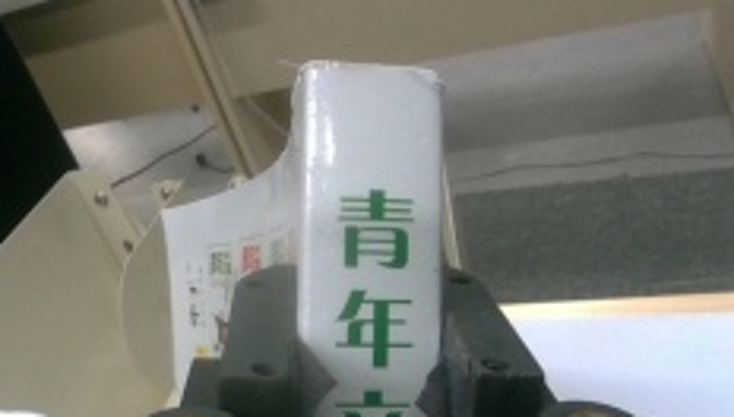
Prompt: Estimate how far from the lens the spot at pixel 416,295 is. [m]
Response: 0.089

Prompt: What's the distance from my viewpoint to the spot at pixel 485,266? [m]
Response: 1.491

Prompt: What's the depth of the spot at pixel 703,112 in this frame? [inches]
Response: 68.4

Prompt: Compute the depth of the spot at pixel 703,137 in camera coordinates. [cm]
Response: 165.5

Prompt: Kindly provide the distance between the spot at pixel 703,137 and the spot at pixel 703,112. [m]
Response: 0.111

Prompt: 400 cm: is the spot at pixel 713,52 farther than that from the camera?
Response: no

